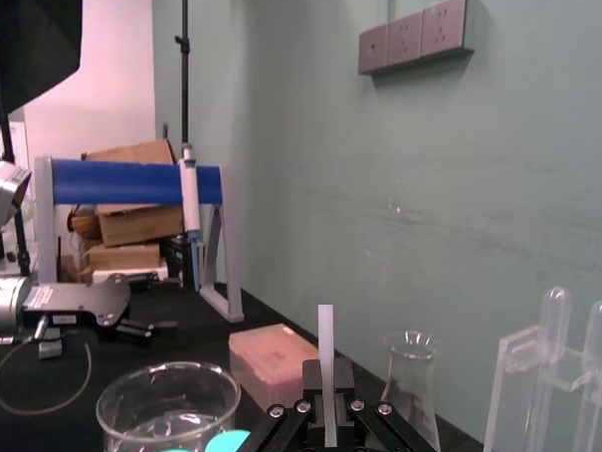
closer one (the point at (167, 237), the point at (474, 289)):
The point at (474, 289)
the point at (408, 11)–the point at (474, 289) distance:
56.2 centimeters
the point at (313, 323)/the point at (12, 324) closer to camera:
The point at (12, 324)
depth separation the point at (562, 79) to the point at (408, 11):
22.2 centimeters
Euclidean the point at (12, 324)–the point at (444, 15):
76.8 centimeters
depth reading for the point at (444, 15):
68.4 centimeters
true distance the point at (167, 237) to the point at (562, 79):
171.0 centimeters
